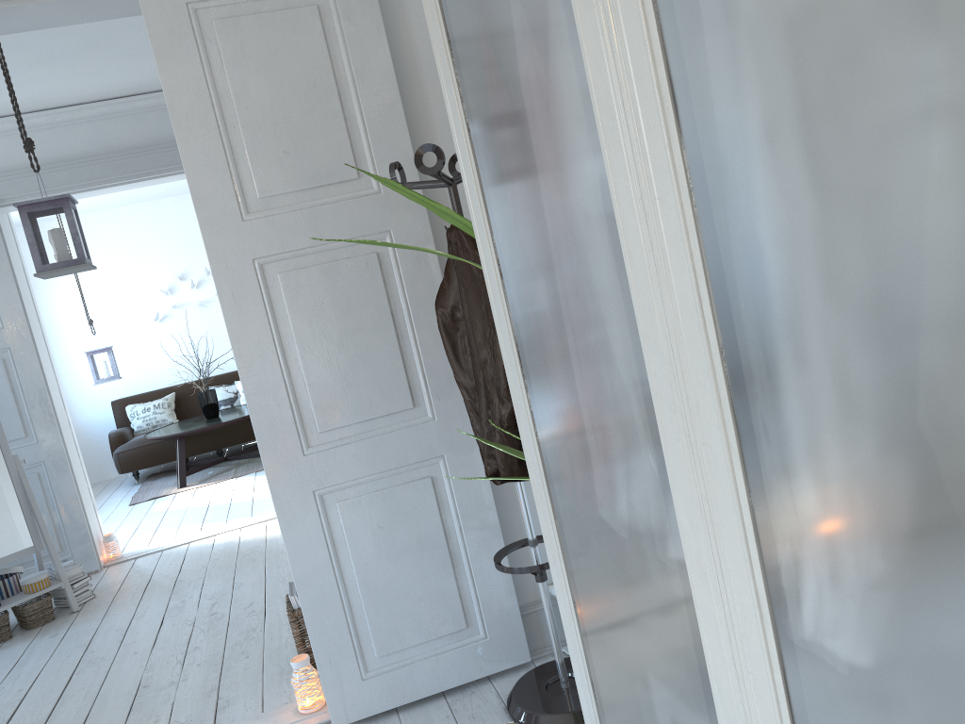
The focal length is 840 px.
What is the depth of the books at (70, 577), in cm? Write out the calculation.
Endpoints: (49, 576), (87, 575)
Actual span: about 20.9 cm
Apparent span = sqrt((87 - 49)^2 + (576 - 575)^2) = 38 px
Depth = focal length * actual span / apparent span = 840 * 20.9 / 38 = 462.0 cm
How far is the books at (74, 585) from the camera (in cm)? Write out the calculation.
Endpoints: (51, 592), (91, 587)
Actual span: about 22.8 cm
Apparent span = sqrt((91 - 51)^2 + (592 - 587)^2) = 40 px
Depth = focal length * actual span / apparent span = 840 * 22.8 / 40 = 478.8 cm
